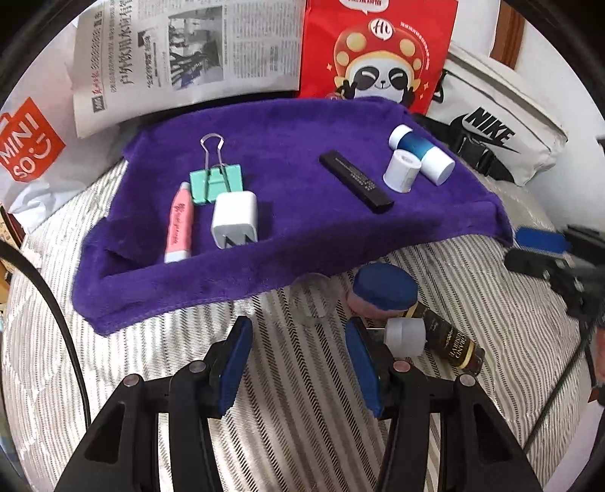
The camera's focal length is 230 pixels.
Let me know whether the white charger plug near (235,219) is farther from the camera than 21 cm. no
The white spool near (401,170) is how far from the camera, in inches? around 7.1 in
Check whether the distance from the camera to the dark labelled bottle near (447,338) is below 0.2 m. yes
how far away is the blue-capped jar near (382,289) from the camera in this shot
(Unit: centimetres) around 11.2 cm
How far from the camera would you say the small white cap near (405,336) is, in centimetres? around 11.0 cm
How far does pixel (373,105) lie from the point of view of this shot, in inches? around 9.8 in
